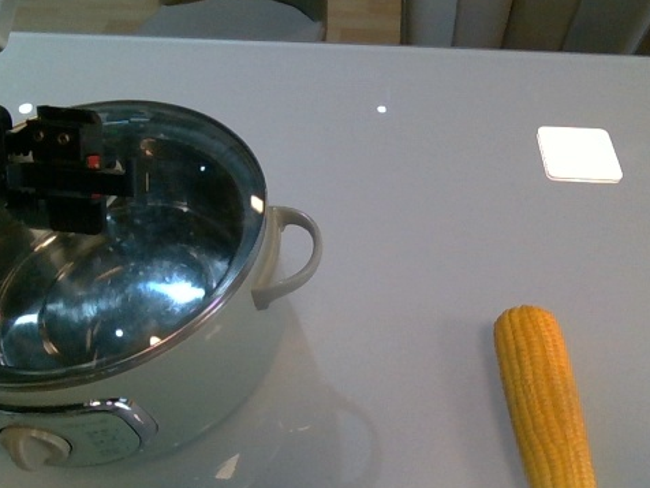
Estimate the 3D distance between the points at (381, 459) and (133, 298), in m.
0.234
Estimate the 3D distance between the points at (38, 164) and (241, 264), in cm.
12.2
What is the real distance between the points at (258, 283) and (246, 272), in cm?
1.3
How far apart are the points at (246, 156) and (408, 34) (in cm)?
83.4
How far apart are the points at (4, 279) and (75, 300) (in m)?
0.056
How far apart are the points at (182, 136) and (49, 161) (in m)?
0.166
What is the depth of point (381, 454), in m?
0.408
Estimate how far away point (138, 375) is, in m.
0.287
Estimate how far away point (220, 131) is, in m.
0.411
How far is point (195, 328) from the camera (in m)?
0.302
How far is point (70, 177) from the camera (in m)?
0.243
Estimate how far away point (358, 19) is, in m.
2.008
